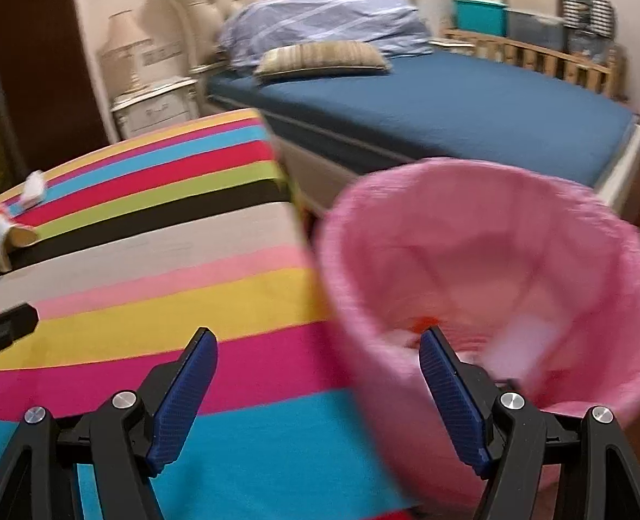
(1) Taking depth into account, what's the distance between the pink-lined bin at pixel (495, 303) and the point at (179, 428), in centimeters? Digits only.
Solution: 32.2
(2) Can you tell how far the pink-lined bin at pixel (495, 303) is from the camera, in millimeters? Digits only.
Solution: 311
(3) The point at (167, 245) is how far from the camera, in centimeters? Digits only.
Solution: 24.0
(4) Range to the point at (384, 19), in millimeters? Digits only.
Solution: 1513
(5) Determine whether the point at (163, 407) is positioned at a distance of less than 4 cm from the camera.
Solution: no
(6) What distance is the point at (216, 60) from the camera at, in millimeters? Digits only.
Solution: 1672
